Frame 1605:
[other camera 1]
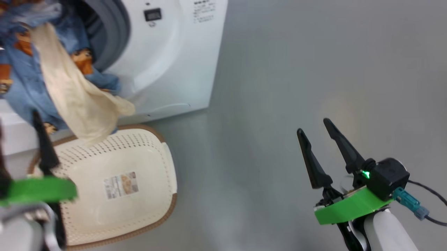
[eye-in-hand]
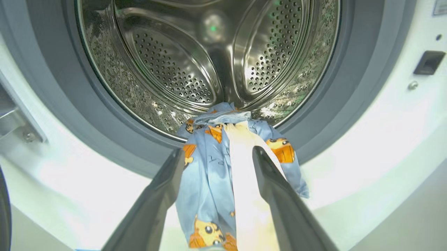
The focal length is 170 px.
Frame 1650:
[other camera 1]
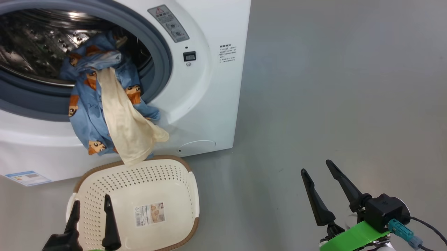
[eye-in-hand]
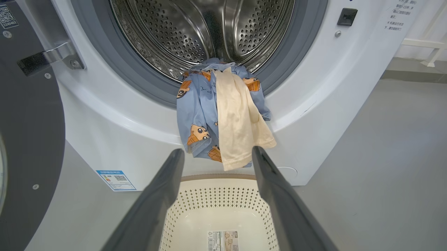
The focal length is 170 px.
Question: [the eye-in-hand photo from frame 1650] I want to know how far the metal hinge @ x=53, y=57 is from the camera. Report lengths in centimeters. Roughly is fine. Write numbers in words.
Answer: Twenty centimetres

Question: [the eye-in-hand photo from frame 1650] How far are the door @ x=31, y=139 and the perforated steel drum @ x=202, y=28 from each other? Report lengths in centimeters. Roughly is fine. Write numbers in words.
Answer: Forty-eight centimetres

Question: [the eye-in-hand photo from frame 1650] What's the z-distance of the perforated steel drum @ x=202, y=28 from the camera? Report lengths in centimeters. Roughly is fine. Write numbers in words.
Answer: Fifty-one centimetres

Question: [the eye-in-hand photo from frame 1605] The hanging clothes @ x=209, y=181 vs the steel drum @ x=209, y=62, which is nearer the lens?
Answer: The hanging clothes

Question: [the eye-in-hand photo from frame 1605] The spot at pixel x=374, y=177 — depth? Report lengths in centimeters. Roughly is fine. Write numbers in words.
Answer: Twenty centimetres

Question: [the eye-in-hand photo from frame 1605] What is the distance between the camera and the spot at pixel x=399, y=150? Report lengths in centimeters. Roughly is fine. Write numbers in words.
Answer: Eighteen centimetres

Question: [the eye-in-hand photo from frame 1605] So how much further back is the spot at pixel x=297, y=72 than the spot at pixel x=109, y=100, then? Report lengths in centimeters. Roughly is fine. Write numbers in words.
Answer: Twenty-four centimetres

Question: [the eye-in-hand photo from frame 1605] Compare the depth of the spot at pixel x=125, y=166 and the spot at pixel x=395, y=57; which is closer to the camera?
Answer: The spot at pixel x=395, y=57

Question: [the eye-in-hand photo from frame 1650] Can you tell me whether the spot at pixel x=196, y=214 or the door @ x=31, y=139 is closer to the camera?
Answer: The door @ x=31, y=139

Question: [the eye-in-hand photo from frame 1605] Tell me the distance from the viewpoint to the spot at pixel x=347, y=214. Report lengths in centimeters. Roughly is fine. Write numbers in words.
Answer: Twenty-five centimetres

